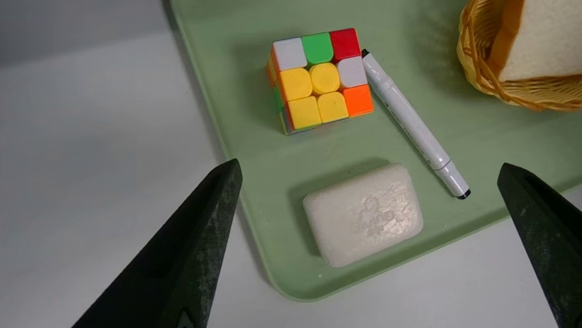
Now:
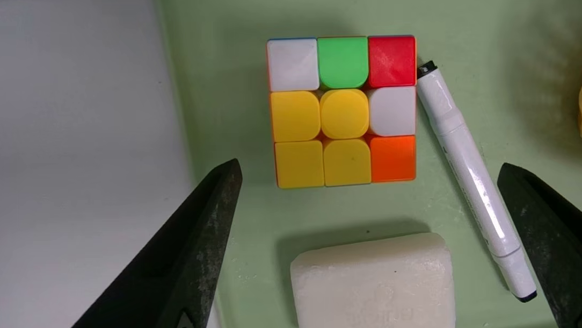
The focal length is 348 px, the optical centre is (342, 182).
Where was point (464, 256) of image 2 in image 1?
[417, 178]
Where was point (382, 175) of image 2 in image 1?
[354, 110]
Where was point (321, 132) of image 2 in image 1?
[313, 91]
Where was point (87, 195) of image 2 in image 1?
[143, 183]
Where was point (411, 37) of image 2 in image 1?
[353, 29]
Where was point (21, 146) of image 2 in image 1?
[90, 155]
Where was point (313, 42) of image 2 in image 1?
[299, 39]
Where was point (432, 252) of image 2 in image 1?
[395, 169]
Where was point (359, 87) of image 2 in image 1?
[330, 61]
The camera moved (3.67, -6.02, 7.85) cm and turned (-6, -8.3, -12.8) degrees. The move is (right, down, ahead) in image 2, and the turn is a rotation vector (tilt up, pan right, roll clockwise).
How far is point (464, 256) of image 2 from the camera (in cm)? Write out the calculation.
Same point in image 1: (417, 178)
Lens distortion: small
Corrected for the turn = (417, 178) rotated by (6, 8.3, 12.8) degrees = (475, 164)
Disparity in y = 164 − 256 = -92 px
Pixels from centre = 164 − 182 = -18 px
Depth = (focal length × move down − pixels from centre × move ahead) / disparity = (348 × (-6.02) − (-18) × 7.85) / (-92) = (-2094.96 − (-141.3)) / (-92) = -1953.66 / (-92) = 21.2 cm
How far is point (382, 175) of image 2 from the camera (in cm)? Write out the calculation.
Same point in image 1: (354, 110)
Lens distortion: small
Corrected for the turn = (354, 110) rotated by (6, 8.3, 12.8) degrees = (426, 80)
Disparity in y = 80 − 175 = -95 px
Pixels from centre = 80 − 182 = -102 px
Depth = (focal length × move down − pixels from centre × move ahead) / disparity = (348 × (-6.02) − (-102) × 7.85) / (-95) = (-2094.96 − (-800.7)) / (-95) = -1294.26 / (-95) = 13.6 cm
